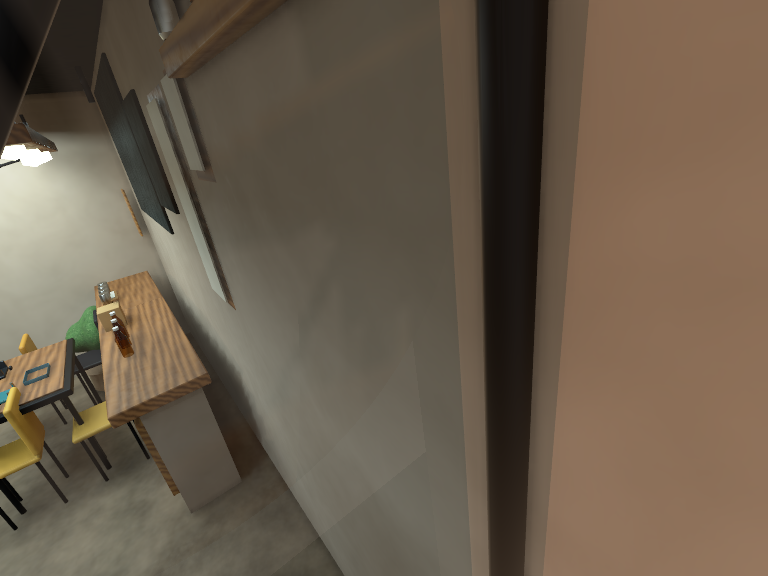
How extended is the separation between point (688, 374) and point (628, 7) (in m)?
0.27

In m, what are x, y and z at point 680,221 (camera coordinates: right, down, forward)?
(0.208, -0.047, 0.261)

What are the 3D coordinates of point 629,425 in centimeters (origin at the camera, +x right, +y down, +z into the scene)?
(22.9, 12.8, 34.8)

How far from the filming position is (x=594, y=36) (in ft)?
0.86

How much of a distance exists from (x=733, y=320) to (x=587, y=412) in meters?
0.17

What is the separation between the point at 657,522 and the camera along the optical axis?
1.185 feet

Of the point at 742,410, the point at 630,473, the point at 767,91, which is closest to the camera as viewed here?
the point at 767,91

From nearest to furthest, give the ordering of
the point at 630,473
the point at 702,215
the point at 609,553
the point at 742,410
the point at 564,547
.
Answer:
1. the point at 702,215
2. the point at 742,410
3. the point at 630,473
4. the point at 609,553
5. the point at 564,547

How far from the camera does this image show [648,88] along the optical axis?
24.8 centimetres

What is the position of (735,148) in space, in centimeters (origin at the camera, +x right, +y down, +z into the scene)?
(21.3, -8.5, 22.6)

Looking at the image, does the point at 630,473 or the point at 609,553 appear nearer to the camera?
the point at 630,473

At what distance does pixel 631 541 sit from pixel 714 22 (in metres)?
0.46

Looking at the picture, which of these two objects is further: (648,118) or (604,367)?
(604,367)

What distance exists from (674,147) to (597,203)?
0.06m

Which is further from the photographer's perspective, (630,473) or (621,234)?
(630,473)

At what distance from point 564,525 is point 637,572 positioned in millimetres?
81

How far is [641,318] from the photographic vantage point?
0.30 meters

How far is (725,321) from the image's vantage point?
261 millimetres

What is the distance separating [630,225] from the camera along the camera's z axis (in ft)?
0.94

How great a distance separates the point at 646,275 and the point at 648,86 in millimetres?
135

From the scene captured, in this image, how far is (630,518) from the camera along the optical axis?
1.262ft

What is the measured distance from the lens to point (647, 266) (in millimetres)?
287

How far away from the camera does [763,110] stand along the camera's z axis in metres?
0.21
